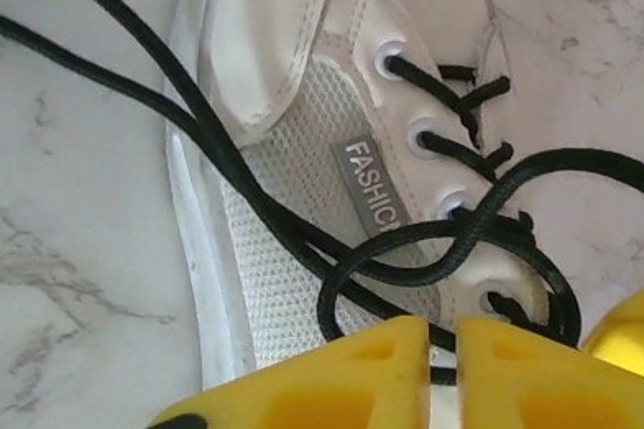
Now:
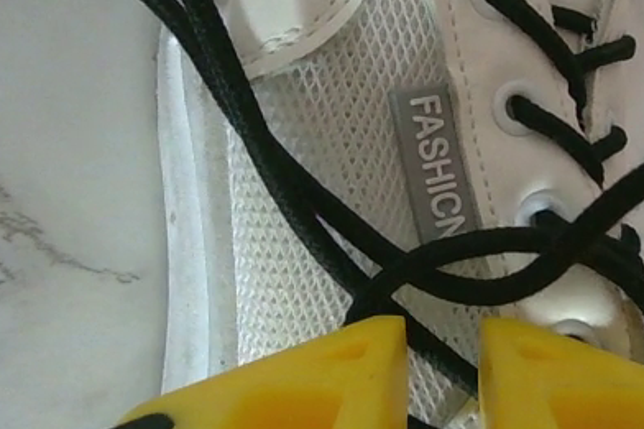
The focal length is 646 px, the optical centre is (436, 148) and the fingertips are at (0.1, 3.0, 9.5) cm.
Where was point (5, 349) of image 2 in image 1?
[87, 381]
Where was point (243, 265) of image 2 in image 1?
[248, 284]
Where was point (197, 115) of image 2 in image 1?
[200, 186]
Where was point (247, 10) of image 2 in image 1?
[227, 103]
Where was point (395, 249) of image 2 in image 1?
[345, 250]
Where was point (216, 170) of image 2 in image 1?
[218, 222]
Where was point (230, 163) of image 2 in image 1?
[228, 214]
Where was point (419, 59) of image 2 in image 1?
[348, 119]
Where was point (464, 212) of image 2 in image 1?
[399, 218]
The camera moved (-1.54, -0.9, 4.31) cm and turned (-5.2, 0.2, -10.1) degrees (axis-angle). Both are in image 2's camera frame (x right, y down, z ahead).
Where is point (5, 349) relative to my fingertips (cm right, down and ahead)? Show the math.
Same point in image 1: (87, 381)
Lens distortion: small
Without the rotation = (87, 381) rotated by (5.2, -0.2, 10.1) degrees = (63, 255)
Shift in y = 255 - 349 = -94 px
Pixels from centre = 255 - 148 = 107 px
Depth = (focal length * move down - pixels from centre * move ahead) / shift = (646 * (-0.9) - 107 * 4.31) / (-94) = (-581.4 - 461.17) / (-94) = -1042.57 / (-94) = 11.1 cm
Right of the camera = (x - centre x) * depth / focal length = (5 - 436) * 11.1 / 646 = -7.4 cm
Down from the camera = (y - centre y) * depth / focal length = (349 - 148) * 11.1 / 646 = 3.5 cm
Offset = (right, down, depth) - fingertips = (-7.4, 3.5, 11.1) - (0.1, 3.0, 9.5) = (-7.5, 0.5, 1.6) cm
If I closed now, would that point be between the fingertips? no
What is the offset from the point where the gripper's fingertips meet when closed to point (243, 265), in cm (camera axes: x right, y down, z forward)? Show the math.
Same point in image 1: (248, 284)
Lens distortion: small
Without the rotation = (248, 284) rotated by (5.2, -0.2, 10.1) degrees = (232, 190)
Shift in y = 190 - 265 = -75 px
Pixels from centre = 190 - 148 = 42 px
Depth = (focal length * move down - pixels from centre * move ahead) / shift = (646 * (-0.9) - 42 * 4.31) / (-75) = (-581.4 - 181.02) / (-75) = -762.42 / (-75) = 10.2 cm
Right of the camera = (x - centre x) * depth / focal length = (243 - 436) * 10.2 / 646 = -3.0 cm
Down from the camera = (y - centre y) * depth / focal length = (265 - 148) * 10.2 / 646 = 1.8 cm
Offset = (right, down, depth) - fingertips = (-3.0, 1.8, 10.2) - (0.1, 3.0, 9.5) = (-3.1, -1.2, 0.7) cm
If I closed now, would that point be between the fingertips? maybe
